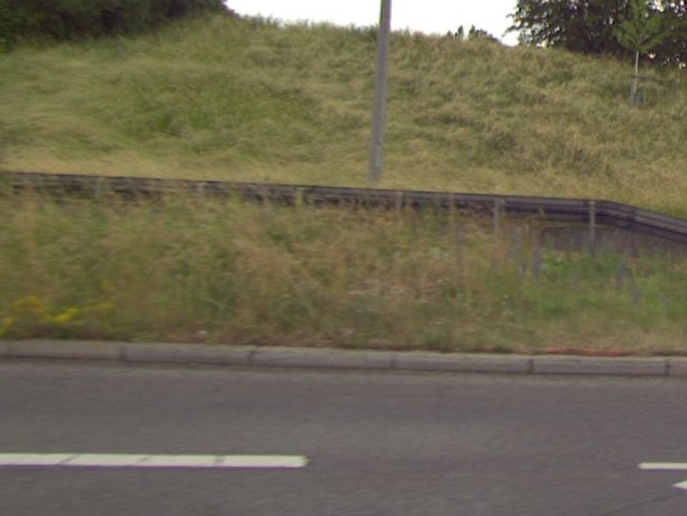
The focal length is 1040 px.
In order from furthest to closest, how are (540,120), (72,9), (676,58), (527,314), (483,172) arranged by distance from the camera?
(676,58)
(72,9)
(540,120)
(483,172)
(527,314)

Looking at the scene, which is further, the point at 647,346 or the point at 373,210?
the point at 373,210

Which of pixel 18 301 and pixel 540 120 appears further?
pixel 540 120

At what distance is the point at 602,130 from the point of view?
33139 mm

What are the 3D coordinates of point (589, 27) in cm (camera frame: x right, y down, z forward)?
(1144, -1039, 4736)

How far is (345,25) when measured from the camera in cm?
4248

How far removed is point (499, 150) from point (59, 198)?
64.8ft

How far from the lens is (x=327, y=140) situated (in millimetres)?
30456

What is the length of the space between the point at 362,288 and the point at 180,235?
2.58m

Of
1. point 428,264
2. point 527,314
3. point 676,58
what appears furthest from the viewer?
point 676,58

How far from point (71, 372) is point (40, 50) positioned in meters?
30.3

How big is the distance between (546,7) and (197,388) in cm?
4140

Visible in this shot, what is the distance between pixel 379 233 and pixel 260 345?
3381mm

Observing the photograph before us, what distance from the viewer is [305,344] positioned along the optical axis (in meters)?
9.75

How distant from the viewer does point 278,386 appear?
8.54 meters

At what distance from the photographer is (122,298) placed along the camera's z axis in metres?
10.5

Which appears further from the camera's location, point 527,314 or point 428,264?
point 428,264

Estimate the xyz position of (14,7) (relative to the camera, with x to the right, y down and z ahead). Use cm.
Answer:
(-1111, -839, 3887)

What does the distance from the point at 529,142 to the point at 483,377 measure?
77.1 ft

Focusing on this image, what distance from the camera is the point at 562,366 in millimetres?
9031

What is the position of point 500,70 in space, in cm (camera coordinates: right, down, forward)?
(576, -663, 3782)

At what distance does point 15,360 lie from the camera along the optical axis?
9767mm

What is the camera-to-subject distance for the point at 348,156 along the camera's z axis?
96.8 feet
